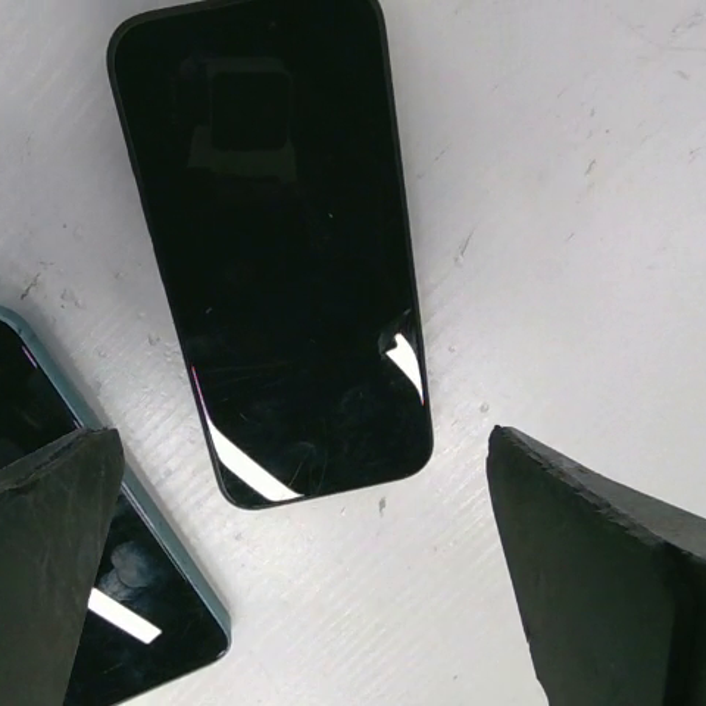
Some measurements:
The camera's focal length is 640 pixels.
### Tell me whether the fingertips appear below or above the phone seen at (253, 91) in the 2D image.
below

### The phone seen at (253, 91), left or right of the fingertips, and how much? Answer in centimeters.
left: 1.3 cm

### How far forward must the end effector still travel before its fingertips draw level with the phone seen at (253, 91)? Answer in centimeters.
approx. 8.1 cm

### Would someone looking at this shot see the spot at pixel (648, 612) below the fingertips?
yes

